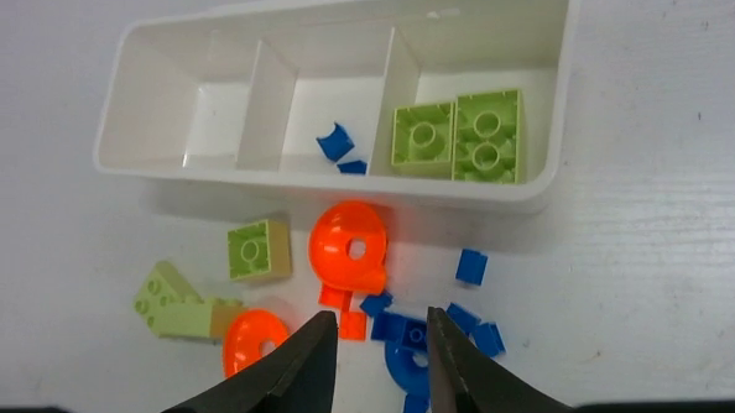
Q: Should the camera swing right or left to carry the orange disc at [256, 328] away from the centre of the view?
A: right
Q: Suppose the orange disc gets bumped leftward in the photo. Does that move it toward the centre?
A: no
